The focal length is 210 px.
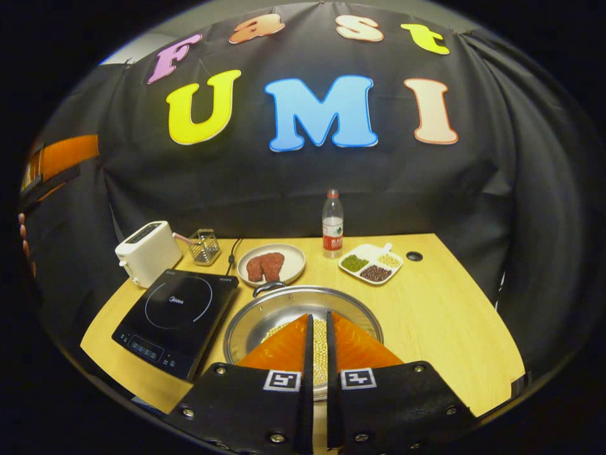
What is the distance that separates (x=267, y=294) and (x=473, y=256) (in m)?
0.747

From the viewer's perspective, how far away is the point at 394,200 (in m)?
0.624

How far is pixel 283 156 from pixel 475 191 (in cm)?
69.5

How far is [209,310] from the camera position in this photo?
0.370m

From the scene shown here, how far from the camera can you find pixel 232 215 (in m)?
0.716

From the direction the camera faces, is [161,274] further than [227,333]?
Yes

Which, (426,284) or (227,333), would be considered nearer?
(227,333)

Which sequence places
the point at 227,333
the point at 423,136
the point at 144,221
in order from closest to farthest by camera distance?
the point at 227,333 < the point at 423,136 < the point at 144,221

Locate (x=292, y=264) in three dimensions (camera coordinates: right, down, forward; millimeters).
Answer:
(-32, 126, 596)

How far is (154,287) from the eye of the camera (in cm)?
42.0

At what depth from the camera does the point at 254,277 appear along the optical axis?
532 mm

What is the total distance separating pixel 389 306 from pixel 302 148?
55.4 centimetres

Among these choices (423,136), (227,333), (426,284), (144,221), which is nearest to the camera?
(227,333)

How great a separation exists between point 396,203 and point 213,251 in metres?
0.654

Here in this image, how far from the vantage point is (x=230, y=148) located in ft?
1.946

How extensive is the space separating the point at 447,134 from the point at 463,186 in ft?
0.714

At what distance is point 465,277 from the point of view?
41.6 cm

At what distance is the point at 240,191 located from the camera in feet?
2.194

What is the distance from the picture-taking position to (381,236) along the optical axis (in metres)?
0.685

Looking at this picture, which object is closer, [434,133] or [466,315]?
[466,315]

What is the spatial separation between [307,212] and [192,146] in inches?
19.65

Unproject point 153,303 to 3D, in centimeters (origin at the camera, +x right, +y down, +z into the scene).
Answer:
(-38.1, 20.9, 36.7)

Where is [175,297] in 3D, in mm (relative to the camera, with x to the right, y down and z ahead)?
(-317, 192, 395)
